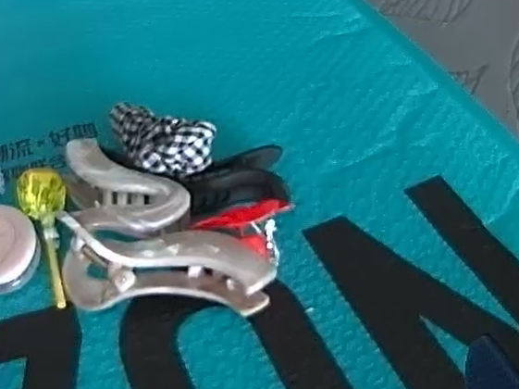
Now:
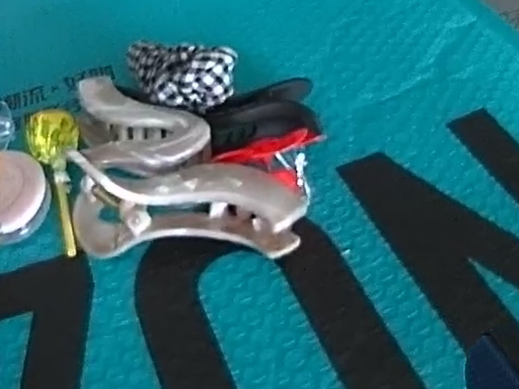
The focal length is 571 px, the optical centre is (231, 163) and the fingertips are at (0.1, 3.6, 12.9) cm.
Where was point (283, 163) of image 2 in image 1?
[256, 229]
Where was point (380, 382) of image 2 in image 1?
out of view
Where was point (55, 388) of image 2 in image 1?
out of view
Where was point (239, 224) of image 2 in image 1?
[214, 284]
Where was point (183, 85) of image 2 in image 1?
[167, 156]
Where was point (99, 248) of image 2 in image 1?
[87, 302]
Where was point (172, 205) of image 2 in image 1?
[155, 267]
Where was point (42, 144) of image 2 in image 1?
[32, 201]
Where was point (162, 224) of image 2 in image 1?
[145, 283]
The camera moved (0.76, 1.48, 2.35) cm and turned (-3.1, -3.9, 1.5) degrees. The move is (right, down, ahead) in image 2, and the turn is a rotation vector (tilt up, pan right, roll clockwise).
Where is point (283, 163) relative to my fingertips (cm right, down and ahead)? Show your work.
Same point in image 1: (256, 229)
Lens distortion: small
Corrected for the turn = (256, 229) rotated by (3.1, 3.9, -1.5) degrees = (296, 197)
Disparity in y = 197 - 163 = 34 px
Pixels from centre = 197 - 163 = 34 px
Depth = (focal length * move down - pixels from centre * move ahead) / disparity = (571 * 1.48 - 34 * 2.35) / 34 = (845.08 - 79.9) / 34 = 765.18 / 34 = 22.5 cm
Right of the camera = (x - centre x) * depth / focal length = (283 - 231) * 22.5 / 571 = 2.0 cm
Down from the camera = (y - centre y) * depth / focal length = (163 - 163) * 22.5 / 571 = 0.0 cm
Offset = (right, down, depth) - fingertips = (2.0, 0.0, 22.5) - (0.1, 3.6, 12.9) = (1.9, -3.6, 9.6) cm
Between the fingers? no
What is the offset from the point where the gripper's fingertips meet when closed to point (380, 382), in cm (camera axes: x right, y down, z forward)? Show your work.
Same point in image 1: out of view, so can't triangulate
Estimated depth ≈ 17.6 cm
Right of the camera ≈ 5.0 cm
Down from the camera ≈ 7.3 cm
Offset = (right, down, depth) - fingertips = (5.0, 7.3, 17.6) - (0.1, 3.6, 12.9) = (4.9, 3.7, 4.7) cm
Between the fingers? no
